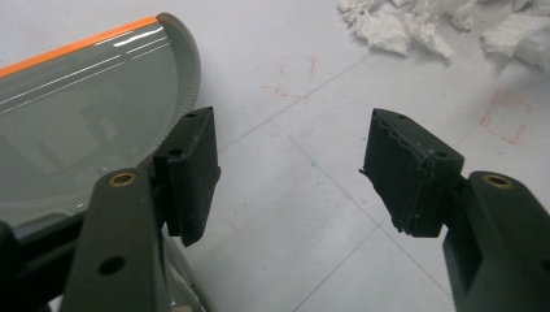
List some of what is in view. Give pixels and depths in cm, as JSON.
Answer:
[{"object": "dustpan", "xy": [79, 130], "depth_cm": 17.6}]

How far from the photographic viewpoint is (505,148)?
186 mm

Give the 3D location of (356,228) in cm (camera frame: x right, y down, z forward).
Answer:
(4.4, 4.0, 15.5)

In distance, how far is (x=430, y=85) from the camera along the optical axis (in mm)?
213

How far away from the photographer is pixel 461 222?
0.233 ft

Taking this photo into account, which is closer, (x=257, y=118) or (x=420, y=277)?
(x=420, y=277)

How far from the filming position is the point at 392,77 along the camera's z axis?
215 mm

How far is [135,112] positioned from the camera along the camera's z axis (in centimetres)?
18.5

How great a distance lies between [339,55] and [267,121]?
88mm

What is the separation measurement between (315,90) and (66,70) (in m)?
0.176

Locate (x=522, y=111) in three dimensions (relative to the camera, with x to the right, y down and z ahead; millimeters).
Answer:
(180, -33, 204)

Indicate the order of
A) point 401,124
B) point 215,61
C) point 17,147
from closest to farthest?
point 401,124, point 17,147, point 215,61

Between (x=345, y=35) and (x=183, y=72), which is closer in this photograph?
(x=183, y=72)

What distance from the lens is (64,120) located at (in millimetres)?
178

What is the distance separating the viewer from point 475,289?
0.199 ft

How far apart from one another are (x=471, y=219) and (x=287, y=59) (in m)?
0.182

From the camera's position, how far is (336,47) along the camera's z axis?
0.753 feet

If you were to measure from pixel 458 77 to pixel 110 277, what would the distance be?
25.6 cm
